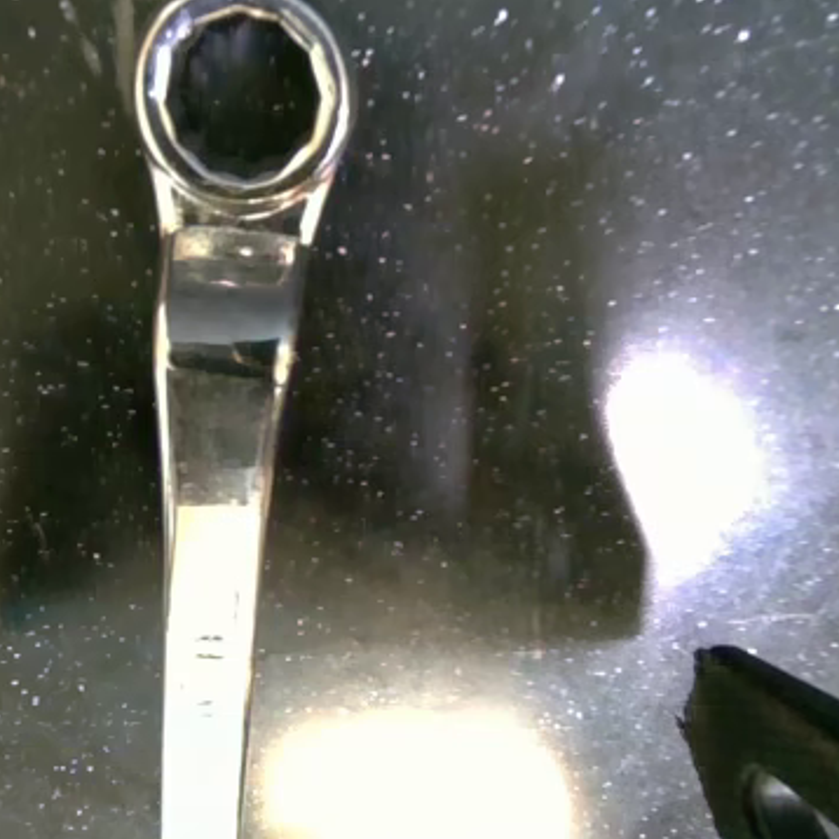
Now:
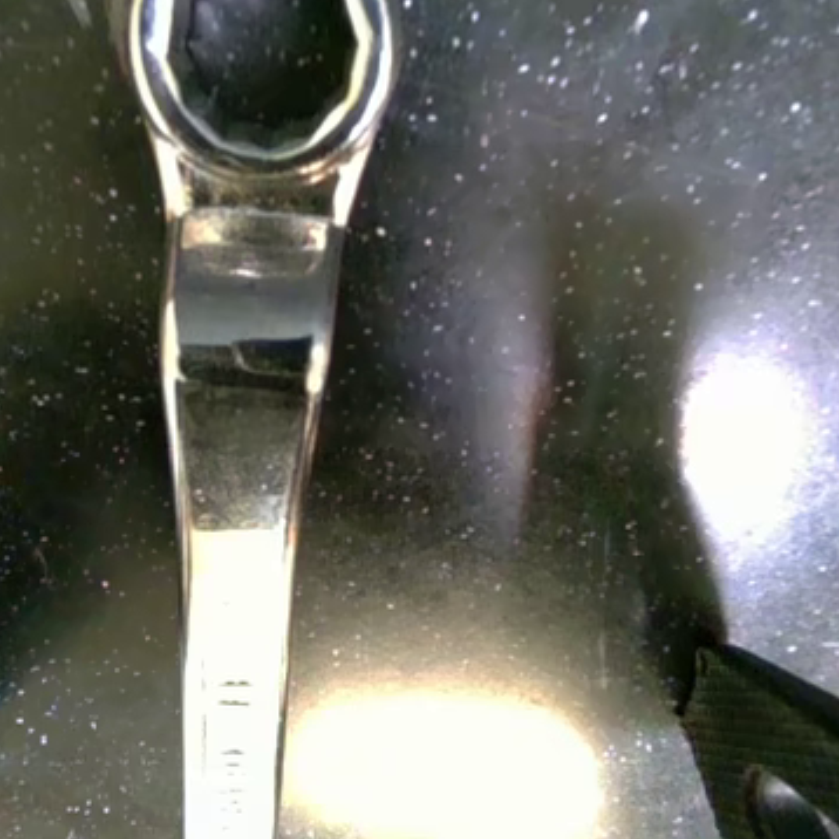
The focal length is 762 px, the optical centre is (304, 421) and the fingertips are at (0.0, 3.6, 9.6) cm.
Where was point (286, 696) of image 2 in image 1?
[256, 659]
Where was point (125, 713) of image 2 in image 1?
[110, 677]
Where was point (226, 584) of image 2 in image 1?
[204, 549]
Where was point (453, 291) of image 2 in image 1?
[403, 303]
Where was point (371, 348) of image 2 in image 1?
[333, 350]
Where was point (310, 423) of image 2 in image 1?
[279, 412]
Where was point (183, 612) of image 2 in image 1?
[165, 579]
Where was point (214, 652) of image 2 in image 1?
[192, 612]
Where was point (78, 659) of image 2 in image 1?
[70, 625]
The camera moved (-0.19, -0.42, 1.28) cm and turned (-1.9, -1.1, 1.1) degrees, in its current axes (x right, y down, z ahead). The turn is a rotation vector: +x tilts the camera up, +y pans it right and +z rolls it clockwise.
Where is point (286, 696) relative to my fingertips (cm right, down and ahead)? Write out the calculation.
In image 1: (256, 659)
Lens distortion: small
With the camera's turn undone = (256, 659) rotated by (1.9, 1.1, -1.1) degrees = (275, 632)
Parallax in y = 632 - 696 = -64 px
Pixels from centre = 632 - 421 = 211 px
Depth = (focal length * move down - pixels from centre * move ahead) / parallax = (762 * (-0.42) - 211 * 1.28) / (-64) = (-320.04 - 270.08) / (-64) = -590.12 / (-64) = 9.2 cm
Right of the camera = (x - centre x) * depth / focal length = (286 - 304) * 9.2 / 762 = -0.2 cm
Down from the camera = (y - centre y) * depth / focal length = (696 - 421) * 9.2 / 762 = 3.3 cm
Offset = (right, down, depth) - fingertips = (-0.2, 3.3, 9.2) - (0.0, 3.6, 9.6) = (-0.2, -0.3, -0.4) cm
Would the fingertips close on that exact spot? yes
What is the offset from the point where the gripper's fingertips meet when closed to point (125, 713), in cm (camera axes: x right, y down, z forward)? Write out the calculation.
In image 1: (110, 677)
Lens distortion: small
With the camera's turn undone = (110, 677) rotated by (1.9, 1.1, -1.1) degrees = (132, 652)
Parallax in y = 652 - 713 = -61 px
Pixels from centre = 652 - 421 = 231 px
Depth = (focal length * move down - pixels from centre * move ahead) / parallax = (762 * (-0.42) - 231 * 1.28) / (-61) = (-320.04 - 295.68) / (-61) = -615.72 / (-61) = 10.1 cm
Right of the camera = (x - centre x) * depth / focal length = (125 - 304) * 10.1 / 762 = -2.4 cm
Down from the camera = (y - centre y) * depth / focal length = (713 - 421) * 10.1 / 762 = 3.9 cm
Offset = (right, down, depth) - fingertips = (-2.4, 3.9, 10.1) - (0.0, 3.6, 9.6) = (-2.4, 0.3, 0.5) cm
Would the fingertips close on that exact spot? maybe
